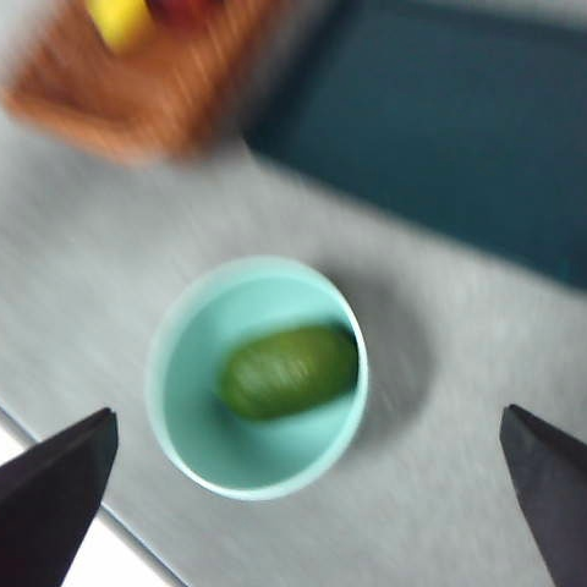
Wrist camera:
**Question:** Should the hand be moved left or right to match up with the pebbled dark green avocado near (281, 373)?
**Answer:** Left

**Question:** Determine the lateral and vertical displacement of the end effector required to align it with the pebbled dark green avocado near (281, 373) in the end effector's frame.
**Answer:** Left 0.014 m; down 0.066 m

